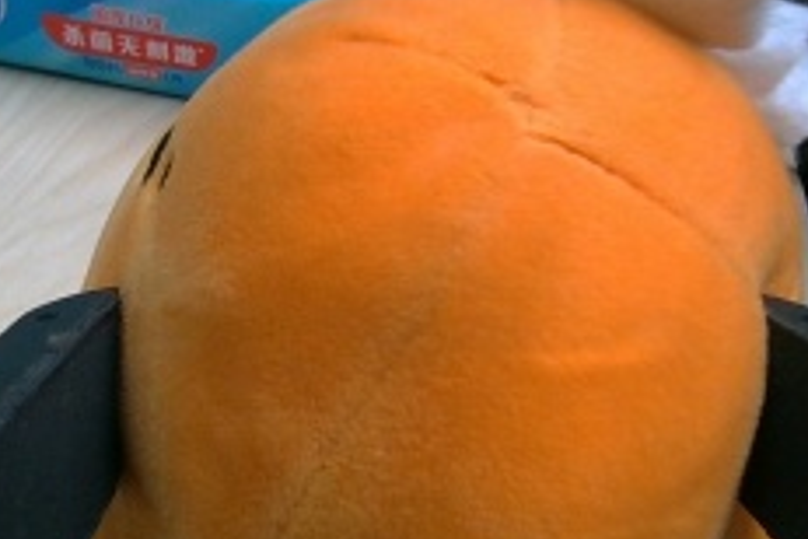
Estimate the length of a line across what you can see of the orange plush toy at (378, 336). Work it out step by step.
Physical size ≈ 6.8 cm
Endpoints: (124, 336), (764, 336)
Apparent size = 764 - 124 = 640 px
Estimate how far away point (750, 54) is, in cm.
9.8
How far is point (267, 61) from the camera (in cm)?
8.0
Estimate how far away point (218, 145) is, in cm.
7.9
